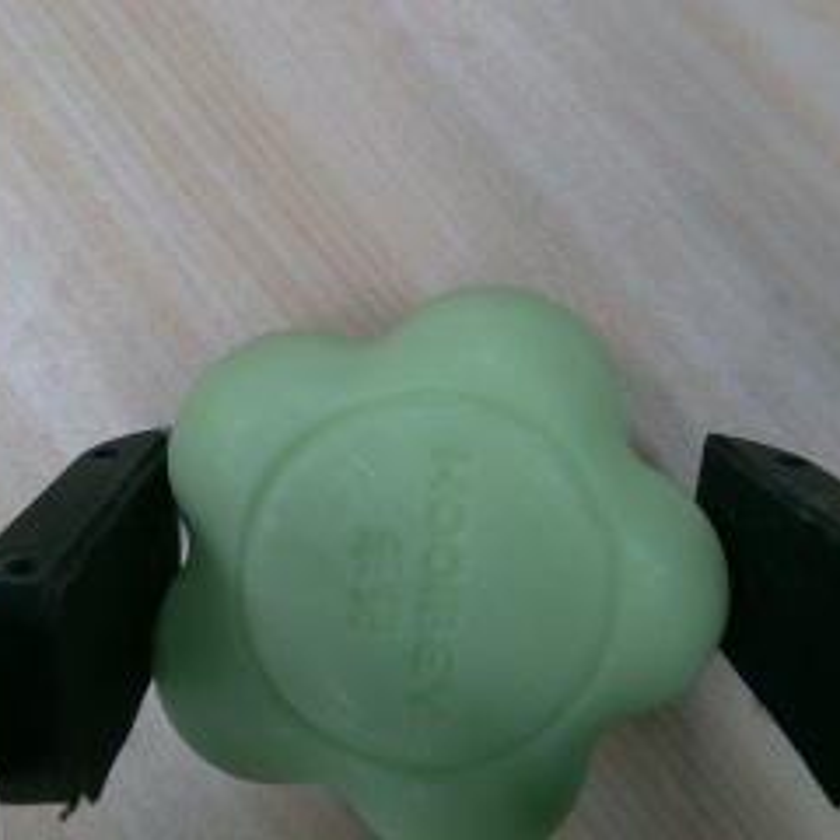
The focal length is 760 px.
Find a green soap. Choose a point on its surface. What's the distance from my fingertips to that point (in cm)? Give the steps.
Where the fingertips would meet: at (419, 463), depth ≈ 11.2 cm
Green soap: at (446, 600), depth ≈ 7.0 cm
Ahead = object depth - fingertip depth = 7.0 - 11.2 = -4.2 cm
Right of the fingertips ≈ -0.1 cm
Down from the fingertips ≈ 1.0 cm
Total distance = √(ahead² + right² + down²) = √((-4.2)² + (-0.1)² + 1.0²) = 4.3 cm
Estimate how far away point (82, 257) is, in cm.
11.7
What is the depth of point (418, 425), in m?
0.070
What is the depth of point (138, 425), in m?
0.117
